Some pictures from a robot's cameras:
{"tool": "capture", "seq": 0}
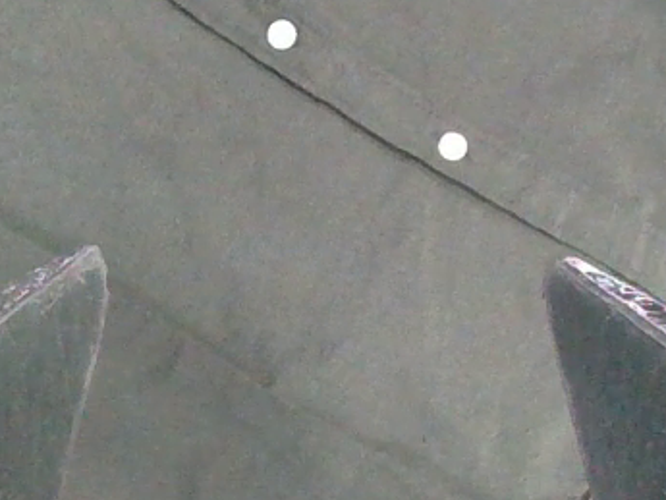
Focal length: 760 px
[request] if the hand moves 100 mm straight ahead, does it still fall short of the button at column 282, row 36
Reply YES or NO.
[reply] YES
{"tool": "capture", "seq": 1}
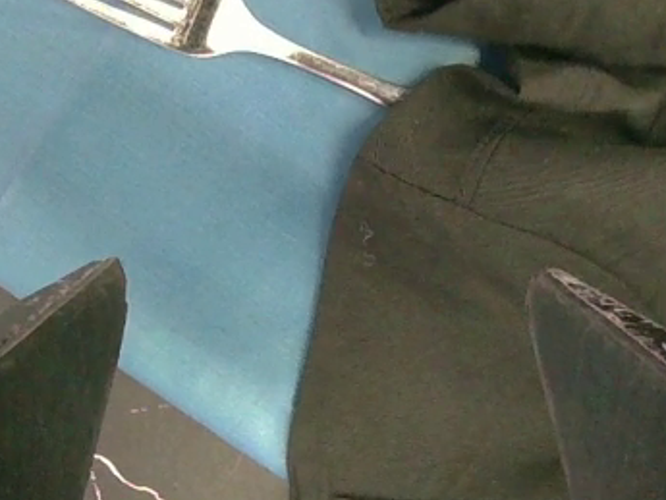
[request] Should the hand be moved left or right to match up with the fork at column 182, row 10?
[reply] left
